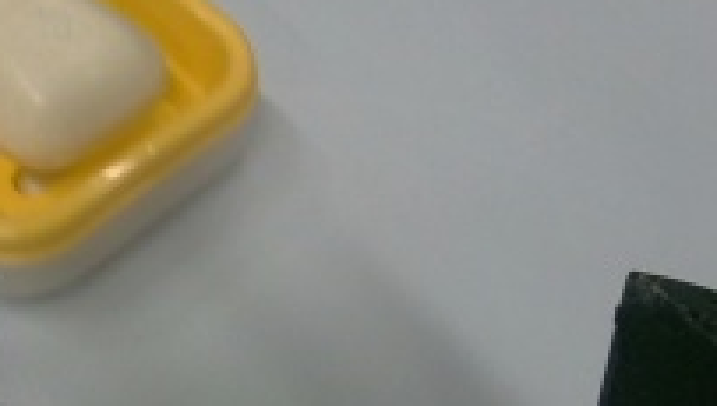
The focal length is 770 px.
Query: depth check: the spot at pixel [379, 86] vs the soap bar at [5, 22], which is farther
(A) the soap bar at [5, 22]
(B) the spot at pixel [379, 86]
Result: (B) the spot at pixel [379, 86]
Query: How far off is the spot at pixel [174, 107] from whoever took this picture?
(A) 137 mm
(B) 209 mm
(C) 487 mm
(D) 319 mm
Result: (B) 209 mm
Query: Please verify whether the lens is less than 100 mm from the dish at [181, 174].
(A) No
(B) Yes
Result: (A) No
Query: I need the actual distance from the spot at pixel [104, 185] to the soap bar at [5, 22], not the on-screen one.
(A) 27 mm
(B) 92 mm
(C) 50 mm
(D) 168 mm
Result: (C) 50 mm
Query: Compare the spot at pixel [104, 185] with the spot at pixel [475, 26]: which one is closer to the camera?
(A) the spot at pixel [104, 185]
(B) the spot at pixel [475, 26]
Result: (A) the spot at pixel [104, 185]
